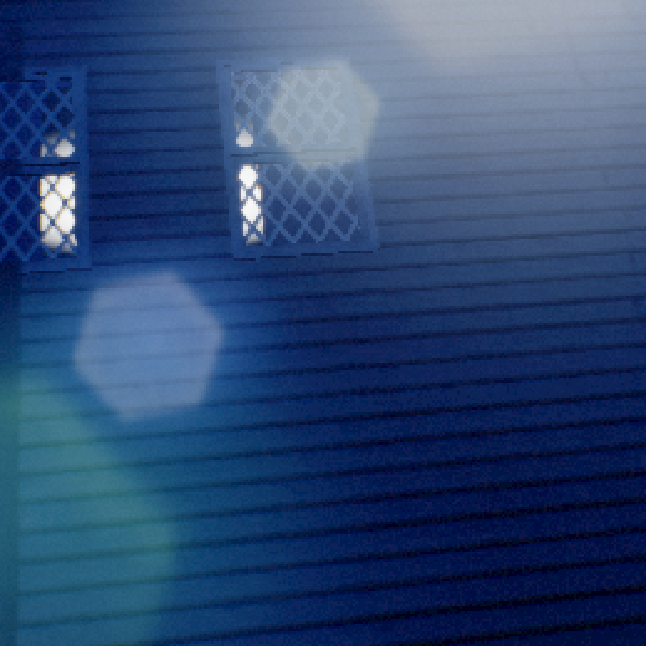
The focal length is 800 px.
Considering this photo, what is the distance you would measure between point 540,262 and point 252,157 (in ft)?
7.21

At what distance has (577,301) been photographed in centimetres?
581

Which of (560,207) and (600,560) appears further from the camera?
(560,207)

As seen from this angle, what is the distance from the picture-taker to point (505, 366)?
18.4ft

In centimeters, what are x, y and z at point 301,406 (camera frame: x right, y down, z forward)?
(-16, 51, 532)

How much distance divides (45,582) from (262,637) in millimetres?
1316

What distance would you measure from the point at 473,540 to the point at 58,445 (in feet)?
8.72

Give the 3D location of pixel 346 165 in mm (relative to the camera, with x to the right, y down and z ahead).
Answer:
(169, -1281, 6264)

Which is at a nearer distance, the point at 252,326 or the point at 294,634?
the point at 294,634

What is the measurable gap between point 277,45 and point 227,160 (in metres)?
1.09

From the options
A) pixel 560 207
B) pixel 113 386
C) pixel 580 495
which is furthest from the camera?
pixel 560 207

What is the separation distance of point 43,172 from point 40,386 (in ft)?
4.96

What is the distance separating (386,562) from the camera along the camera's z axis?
5187 millimetres

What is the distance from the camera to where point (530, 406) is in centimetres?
558

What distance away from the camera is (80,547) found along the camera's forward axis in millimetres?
4901

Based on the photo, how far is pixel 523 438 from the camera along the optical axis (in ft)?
18.1

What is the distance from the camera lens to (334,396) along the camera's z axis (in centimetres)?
537

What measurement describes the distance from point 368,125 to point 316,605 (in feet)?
10.8

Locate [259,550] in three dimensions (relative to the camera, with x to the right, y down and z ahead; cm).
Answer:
(-42, 135, 508)

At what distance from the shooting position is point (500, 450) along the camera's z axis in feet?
18.0

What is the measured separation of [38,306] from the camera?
5.18 meters

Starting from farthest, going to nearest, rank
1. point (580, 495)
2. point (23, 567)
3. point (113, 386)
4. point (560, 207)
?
point (560, 207) → point (580, 495) → point (113, 386) → point (23, 567)

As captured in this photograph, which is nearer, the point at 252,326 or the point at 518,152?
the point at 252,326
